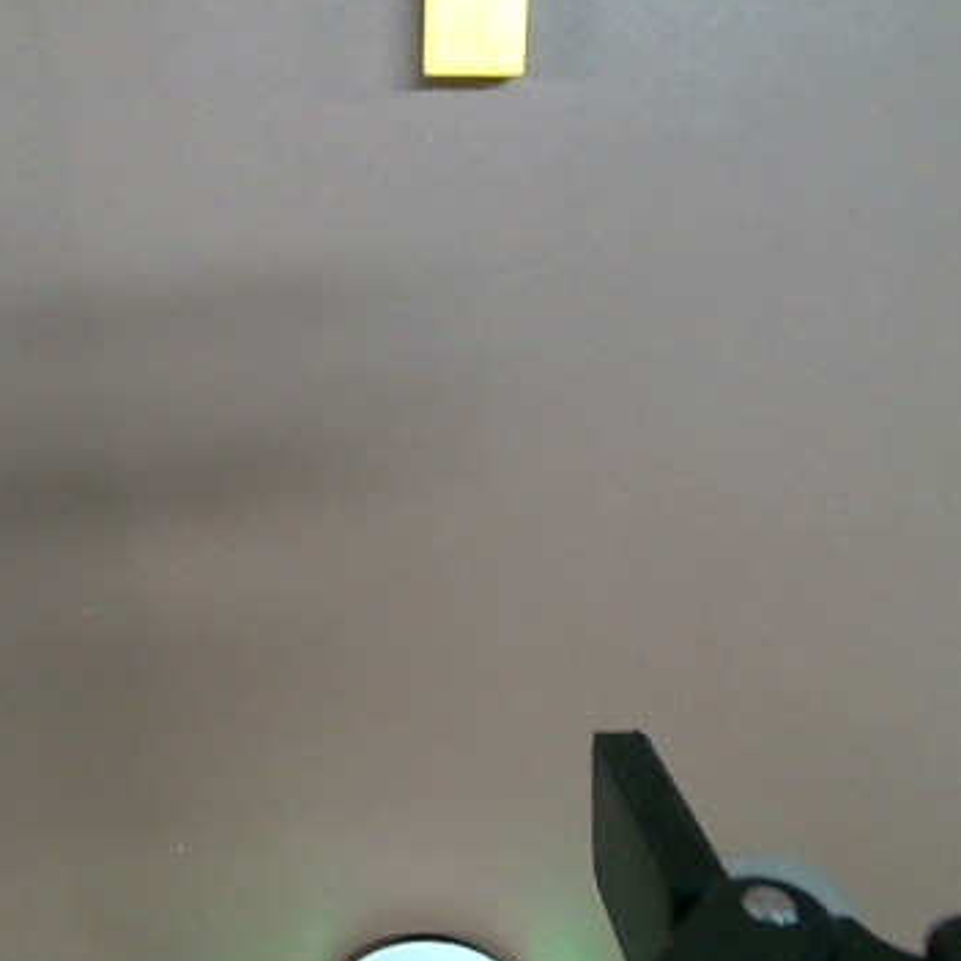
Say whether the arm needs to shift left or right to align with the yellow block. Right, as far as I can tell.
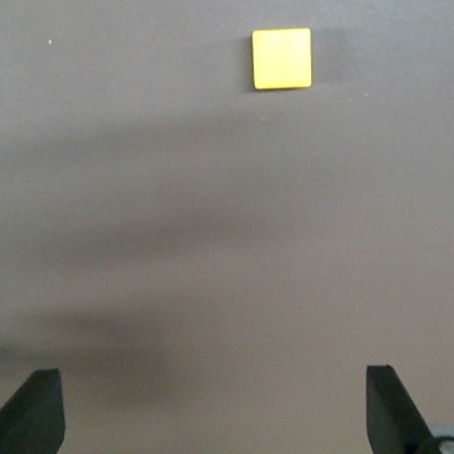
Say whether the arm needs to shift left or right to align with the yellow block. Right, as far as I can tell.
